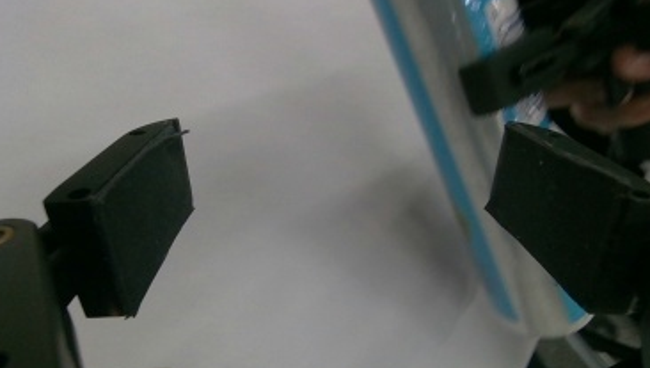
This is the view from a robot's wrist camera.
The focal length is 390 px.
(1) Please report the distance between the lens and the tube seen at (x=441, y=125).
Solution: From where the picture was taken, the tube seen at (x=441, y=125) is about 18.7 cm away.
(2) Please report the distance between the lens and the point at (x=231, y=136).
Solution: From where the picture was taken, the point at (x=231, y=136) is about 25.9 cm away.
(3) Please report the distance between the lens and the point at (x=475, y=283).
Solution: From where the picture was taken, the point at (x=475, y=283) is about 29.5 cm away.
